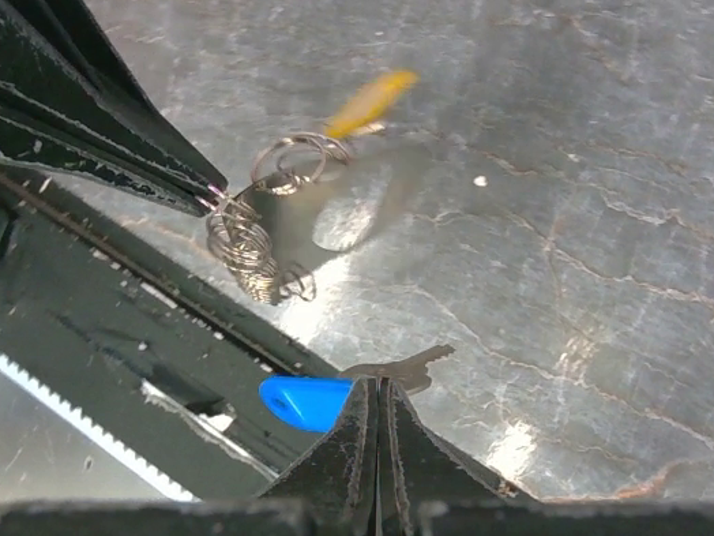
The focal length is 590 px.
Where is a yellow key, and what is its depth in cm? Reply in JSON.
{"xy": [382, 92], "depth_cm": 36.8}
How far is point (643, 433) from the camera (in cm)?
34.9
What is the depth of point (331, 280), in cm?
38.8
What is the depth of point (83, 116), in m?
0.13
